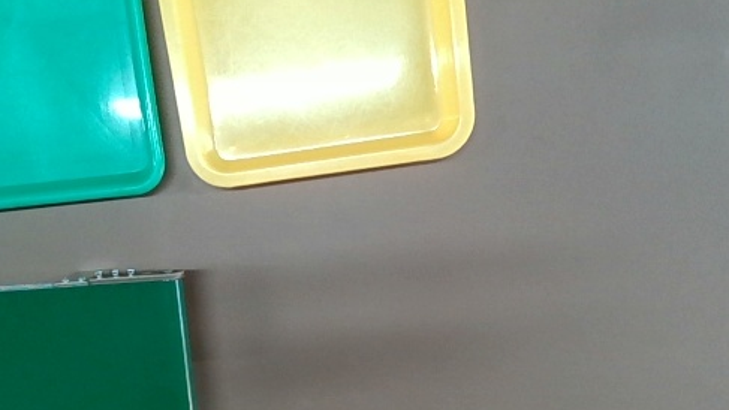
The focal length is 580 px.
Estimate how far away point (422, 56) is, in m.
0.536
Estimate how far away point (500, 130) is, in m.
0.547
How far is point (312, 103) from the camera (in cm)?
54.5
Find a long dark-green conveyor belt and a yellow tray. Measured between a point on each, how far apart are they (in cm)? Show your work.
Long dark-green conveyor belt: pixel (6, 365), depth ≈ 52.3 cm
Yellow tray: pixel (304, 36), depth ≈ 53.4 cm
Gap in the image plane ≈ 40.6 cm
Depth gap = 53.4 − 52.3 = 1.1 cm
Distance = √(gap in the image plane² + depth gap²) = √(40.6² + 1.1²) = 40.6 cm
